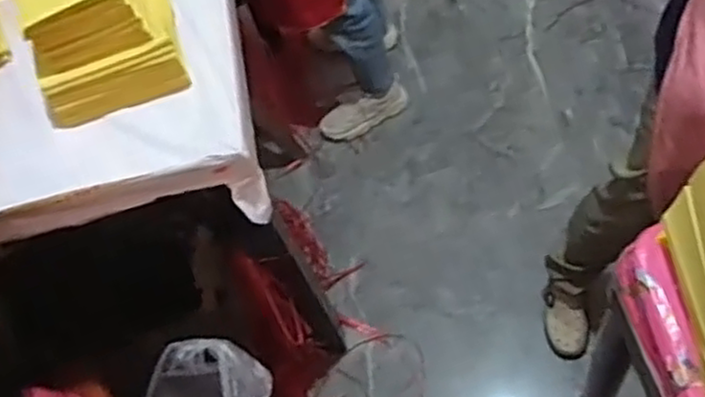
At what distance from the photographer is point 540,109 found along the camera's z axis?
1.737 meters

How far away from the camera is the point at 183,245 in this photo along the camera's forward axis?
4.348 ft

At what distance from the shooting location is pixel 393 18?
75.63 inches

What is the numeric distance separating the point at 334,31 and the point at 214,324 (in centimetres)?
67.8

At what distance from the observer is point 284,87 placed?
1805mm

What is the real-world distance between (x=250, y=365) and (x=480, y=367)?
762mm

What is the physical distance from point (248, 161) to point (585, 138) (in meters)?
1.037

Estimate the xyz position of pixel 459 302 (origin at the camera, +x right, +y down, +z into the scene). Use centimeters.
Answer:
(24.7, 23.6, 159.4)

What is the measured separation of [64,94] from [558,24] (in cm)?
138.5

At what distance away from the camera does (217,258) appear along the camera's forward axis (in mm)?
1359

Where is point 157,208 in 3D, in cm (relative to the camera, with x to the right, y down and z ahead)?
(-32.5, 1.7, 127.7)

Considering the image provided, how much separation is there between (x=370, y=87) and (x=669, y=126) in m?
0.893

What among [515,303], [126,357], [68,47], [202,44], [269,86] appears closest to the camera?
[68,47]

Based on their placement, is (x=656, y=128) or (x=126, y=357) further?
(x=126, y=357)

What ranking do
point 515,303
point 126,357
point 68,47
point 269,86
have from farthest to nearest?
point 269,86 > point 515,303 > point 126,357 > point 68,47

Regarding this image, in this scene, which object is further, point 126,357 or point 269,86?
point 269,86

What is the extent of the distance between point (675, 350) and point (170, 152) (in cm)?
63.5

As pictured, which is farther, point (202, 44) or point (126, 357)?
point (126, 357)

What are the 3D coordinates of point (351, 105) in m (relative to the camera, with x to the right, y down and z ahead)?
(0.004, -0.227, 1.751)

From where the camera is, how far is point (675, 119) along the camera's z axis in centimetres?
95.2

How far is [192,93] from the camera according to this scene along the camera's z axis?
937 millimetres

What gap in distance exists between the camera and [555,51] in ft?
6.028

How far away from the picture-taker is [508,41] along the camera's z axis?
1.874m
